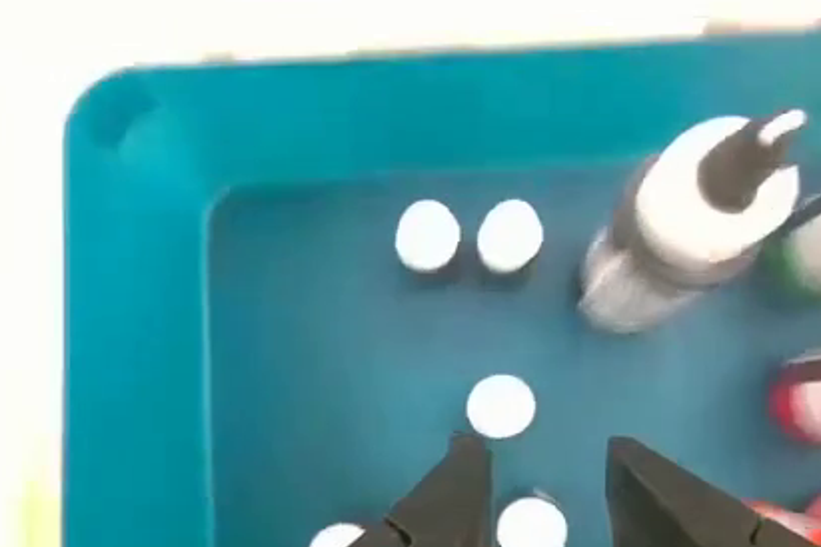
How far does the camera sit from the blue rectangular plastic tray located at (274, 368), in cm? The blue rectangular plastic tray located at (274, 368) sits about 22.2 centimeters away.
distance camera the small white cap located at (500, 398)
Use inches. Approximately 7.2 inches.
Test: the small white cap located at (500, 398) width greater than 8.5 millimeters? Yes.
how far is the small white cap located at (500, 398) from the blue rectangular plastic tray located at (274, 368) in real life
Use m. Close to 0.086 meters.
